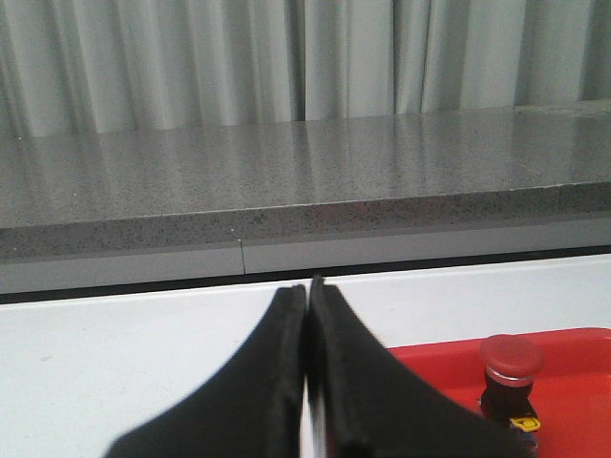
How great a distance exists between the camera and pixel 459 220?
559 mm

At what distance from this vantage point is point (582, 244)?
0.592 metres

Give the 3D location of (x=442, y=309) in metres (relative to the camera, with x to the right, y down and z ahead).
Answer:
(0.144, 0.108, 0.496)

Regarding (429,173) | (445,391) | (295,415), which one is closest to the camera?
(295,415)

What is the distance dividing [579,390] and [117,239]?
0.479 meters

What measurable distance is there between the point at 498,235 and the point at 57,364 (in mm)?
504

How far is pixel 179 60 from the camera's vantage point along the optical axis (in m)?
1.009

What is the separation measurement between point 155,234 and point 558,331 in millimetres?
422

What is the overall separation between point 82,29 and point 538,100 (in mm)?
976

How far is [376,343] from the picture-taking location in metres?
0.089

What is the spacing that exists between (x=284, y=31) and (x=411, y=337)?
28.70 inches

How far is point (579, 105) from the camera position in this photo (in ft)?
3.291

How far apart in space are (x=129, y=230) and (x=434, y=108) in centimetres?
76.0

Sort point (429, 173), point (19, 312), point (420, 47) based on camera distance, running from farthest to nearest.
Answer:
point (420, 47)
point (429, 173)
point (19, 312)

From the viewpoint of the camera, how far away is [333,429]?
2.66 inches

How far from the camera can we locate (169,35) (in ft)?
3.220

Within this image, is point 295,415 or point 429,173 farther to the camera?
point 429,173

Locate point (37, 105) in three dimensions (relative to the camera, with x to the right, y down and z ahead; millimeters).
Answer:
(-581, -221, 1020)

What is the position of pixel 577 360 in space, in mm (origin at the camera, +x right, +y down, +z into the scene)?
(220, 124, 384)

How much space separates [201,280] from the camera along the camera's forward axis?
58.2 cm

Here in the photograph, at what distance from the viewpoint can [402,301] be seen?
515 mm

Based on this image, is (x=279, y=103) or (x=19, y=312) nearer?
(x=19, y=312)

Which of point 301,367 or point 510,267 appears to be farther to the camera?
point 510,267
